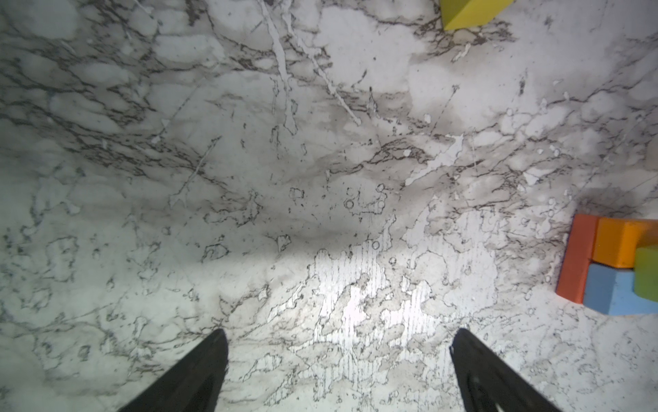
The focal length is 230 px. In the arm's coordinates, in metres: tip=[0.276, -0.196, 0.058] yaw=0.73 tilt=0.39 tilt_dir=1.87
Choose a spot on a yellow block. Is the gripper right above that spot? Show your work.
Yellow block: pixel (458, 18)
Spot straight below the gripper: (321, 286)
Offset right in the picture: about 0.077 m
Offset up in the picture: about 0.147 m
Picture right, in the arm's axes = (cos(yaw), sin(yaw)) = (cos(0.73), sin(0.73)) = (0.745, 0.667)
Picture up, in the arm's axes = (-sin(yaw), cos(yaw)) = (-0.667, 0.745)
Move = offset right * picture right + offset up * picture up = 0.077 * (0.745, 0.667) + 0.147 * (-0.667, 0.745) = (-0.041, 0.161) m
Goal = tip + move = (0.276, -0.196) + (-0.041, 0.161) = (0.235, -0.035) m
Distance to move = sqrt((-0.041)^2 + 0.161^2) = 0.166 m
Lined up (within 0.02 m)? 0.166 >= 0.02, so no
